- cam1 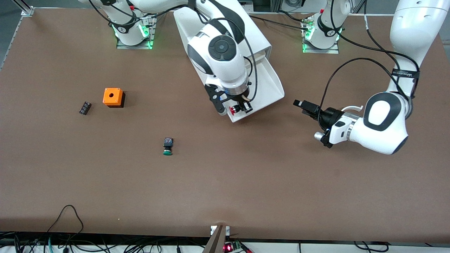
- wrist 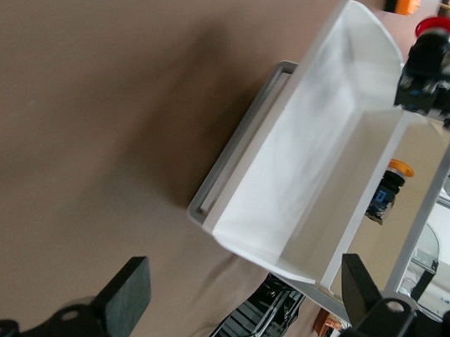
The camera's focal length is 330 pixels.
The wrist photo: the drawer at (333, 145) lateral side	Right.
